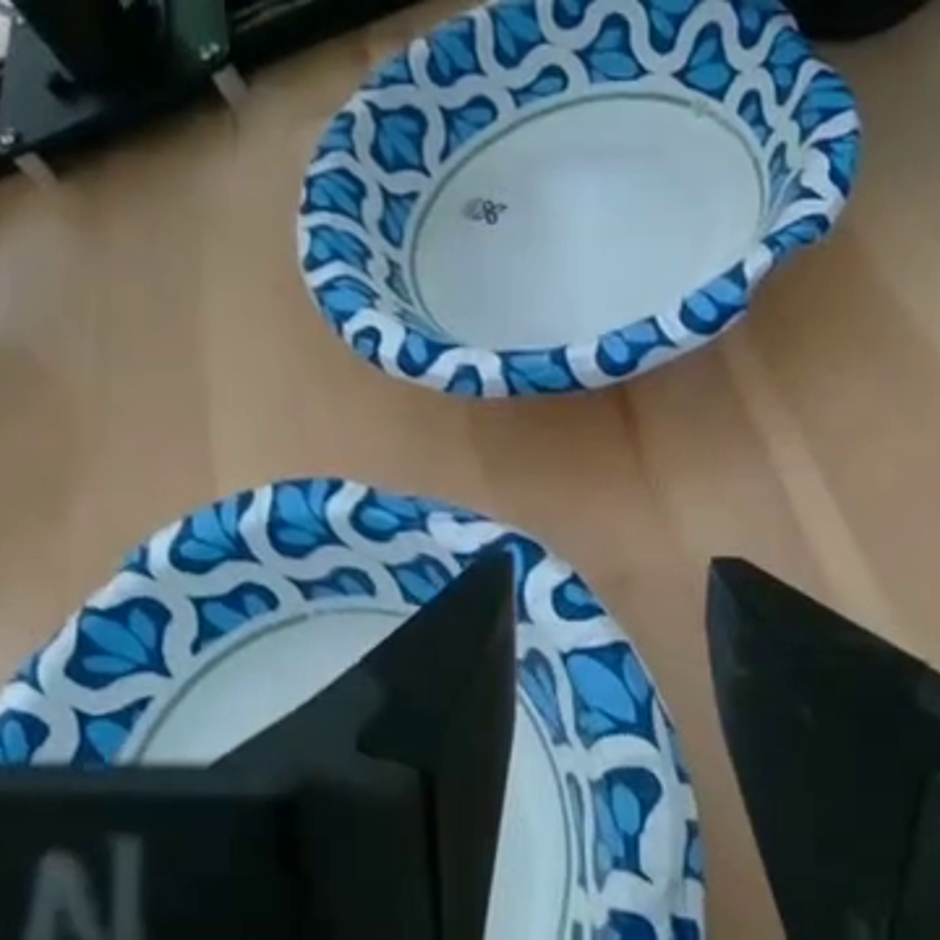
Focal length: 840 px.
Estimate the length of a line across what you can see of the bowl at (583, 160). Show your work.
Real size ≈ 17.7 cm
Edges: (301, 198), (844, 198)
Apparent size = 844 - 301 = 543 px
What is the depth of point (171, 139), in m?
0.418
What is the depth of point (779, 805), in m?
0.083
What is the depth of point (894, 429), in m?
0.246
